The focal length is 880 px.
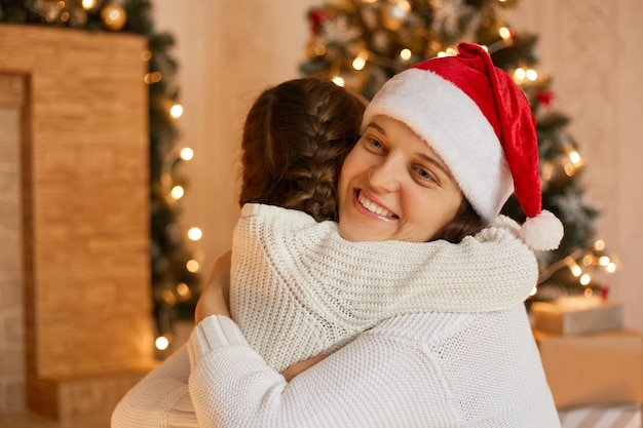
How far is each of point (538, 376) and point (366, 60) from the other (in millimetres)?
2496

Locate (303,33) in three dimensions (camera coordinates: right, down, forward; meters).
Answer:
(-0.10, -1.03, 5.00)

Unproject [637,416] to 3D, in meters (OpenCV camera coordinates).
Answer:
(1.20, 0.77, 3.33)

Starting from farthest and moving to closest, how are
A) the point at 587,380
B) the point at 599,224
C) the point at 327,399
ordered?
the point at 599,224 → the point at 587,380 → the point at 327,399

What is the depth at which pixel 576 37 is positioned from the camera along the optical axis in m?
4.52

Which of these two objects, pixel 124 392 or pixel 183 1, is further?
pixel 183 1

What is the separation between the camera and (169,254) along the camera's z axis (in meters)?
4.10

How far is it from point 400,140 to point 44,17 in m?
2.65

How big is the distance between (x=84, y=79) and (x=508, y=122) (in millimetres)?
2658

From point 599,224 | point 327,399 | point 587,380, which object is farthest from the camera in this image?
point 599,224

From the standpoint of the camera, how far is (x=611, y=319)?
11.4 ft

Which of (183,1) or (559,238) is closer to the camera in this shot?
(559,238)

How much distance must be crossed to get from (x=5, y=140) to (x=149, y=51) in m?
0.75

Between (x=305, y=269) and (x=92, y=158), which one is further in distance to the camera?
(x=92, y=158)

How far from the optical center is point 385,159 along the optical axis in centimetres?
138

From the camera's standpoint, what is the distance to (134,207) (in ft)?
12.4

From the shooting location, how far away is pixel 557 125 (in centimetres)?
367

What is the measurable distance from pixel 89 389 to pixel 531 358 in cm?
259

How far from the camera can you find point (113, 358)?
376cm

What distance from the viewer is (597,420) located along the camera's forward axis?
3289 mm

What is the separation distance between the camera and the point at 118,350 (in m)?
3.77

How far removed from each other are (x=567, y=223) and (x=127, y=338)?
1.92 meters

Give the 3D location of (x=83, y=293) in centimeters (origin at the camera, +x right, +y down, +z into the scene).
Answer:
(-100, 33, 368)
